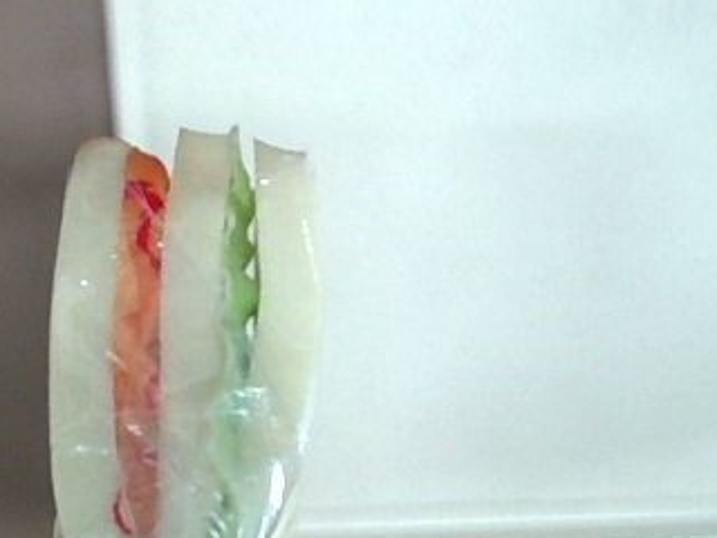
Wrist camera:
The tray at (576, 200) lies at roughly 36.2 cm from the camera.
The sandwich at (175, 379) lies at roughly 13.3 cm from the camera.
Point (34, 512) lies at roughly 36.7 cm from the camera.
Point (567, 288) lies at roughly 37.2 cm from the camera.
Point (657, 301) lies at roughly 38.0 cm from the camera.
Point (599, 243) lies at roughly 36.9 cm from the camera.
